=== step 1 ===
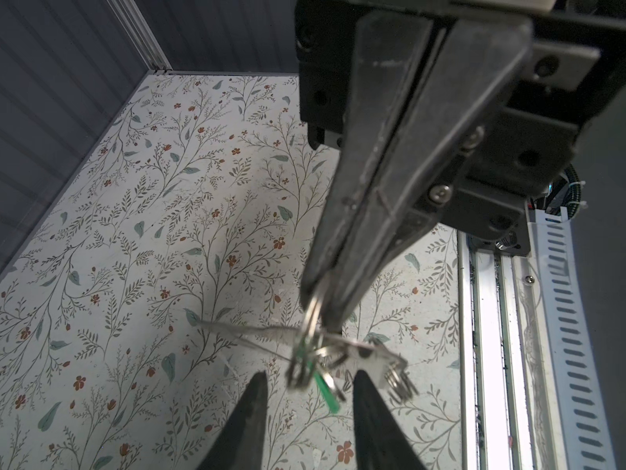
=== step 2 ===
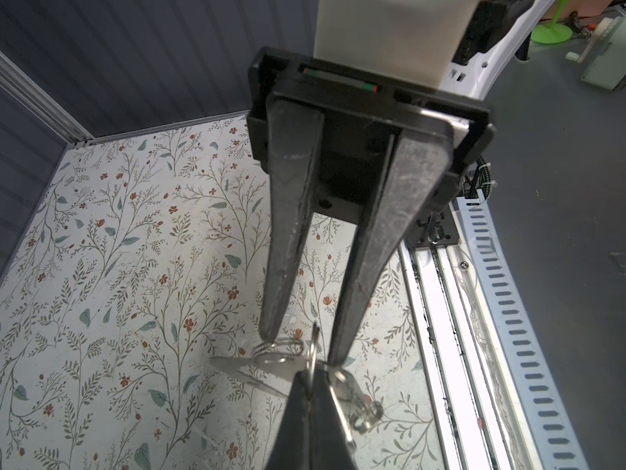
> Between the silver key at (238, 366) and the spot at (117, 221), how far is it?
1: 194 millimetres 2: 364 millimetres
2
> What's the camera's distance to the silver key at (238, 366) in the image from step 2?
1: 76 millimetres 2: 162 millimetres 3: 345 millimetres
3
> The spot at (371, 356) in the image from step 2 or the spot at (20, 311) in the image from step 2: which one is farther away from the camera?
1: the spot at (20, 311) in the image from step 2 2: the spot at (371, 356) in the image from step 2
1
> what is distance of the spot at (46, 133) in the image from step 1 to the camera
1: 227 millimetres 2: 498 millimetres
2
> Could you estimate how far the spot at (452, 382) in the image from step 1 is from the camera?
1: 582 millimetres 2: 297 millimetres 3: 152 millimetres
2
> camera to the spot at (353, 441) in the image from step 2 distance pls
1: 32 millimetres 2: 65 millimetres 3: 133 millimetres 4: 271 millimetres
4
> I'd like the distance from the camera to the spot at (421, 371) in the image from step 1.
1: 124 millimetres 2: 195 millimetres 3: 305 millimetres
3
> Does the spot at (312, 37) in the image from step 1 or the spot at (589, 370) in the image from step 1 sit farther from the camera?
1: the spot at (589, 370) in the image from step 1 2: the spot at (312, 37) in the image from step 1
1
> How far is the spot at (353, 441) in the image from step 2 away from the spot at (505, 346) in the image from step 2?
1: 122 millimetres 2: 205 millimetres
2
